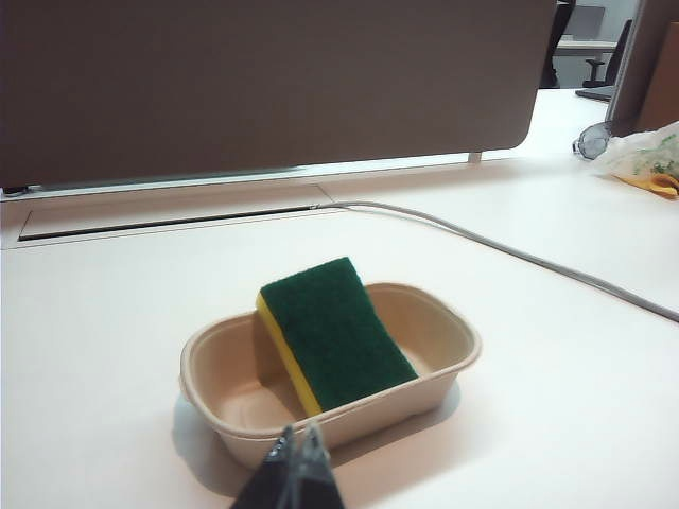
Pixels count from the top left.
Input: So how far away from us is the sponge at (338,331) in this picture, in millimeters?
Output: Depth: 312 mm.
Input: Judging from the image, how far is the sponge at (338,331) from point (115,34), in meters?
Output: The distance is about 0.490 m.
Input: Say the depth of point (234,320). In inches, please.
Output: Point (234,320) sits about 12.8 in away.
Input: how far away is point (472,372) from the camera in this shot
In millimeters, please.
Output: About 362 mm.
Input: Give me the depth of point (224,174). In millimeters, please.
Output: Close to 724 mm.
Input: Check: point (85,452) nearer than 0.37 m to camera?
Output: Yes
